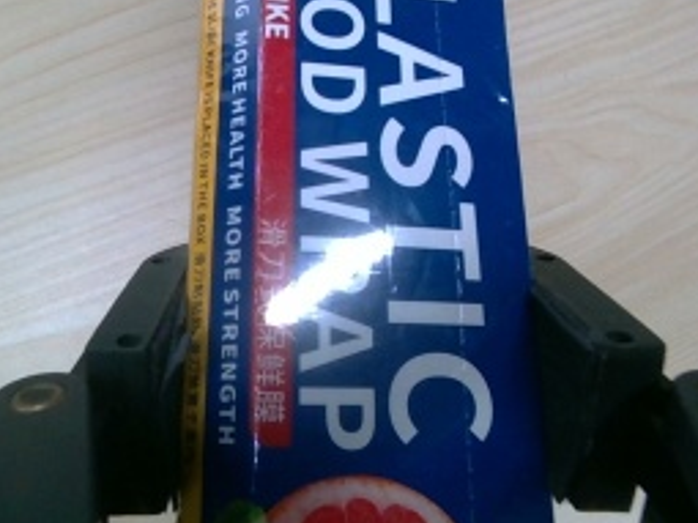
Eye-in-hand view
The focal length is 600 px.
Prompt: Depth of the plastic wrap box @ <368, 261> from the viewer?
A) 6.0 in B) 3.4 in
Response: B)

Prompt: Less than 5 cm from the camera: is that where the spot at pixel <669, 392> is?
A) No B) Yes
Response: A)

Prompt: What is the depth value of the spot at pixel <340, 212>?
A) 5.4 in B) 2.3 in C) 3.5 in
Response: C)

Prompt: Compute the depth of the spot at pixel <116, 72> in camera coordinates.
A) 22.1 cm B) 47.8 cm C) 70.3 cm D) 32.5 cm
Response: A)

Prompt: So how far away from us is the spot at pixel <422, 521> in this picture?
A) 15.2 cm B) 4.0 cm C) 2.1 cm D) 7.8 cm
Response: D)

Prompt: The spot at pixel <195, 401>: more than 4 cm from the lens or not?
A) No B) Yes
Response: B)

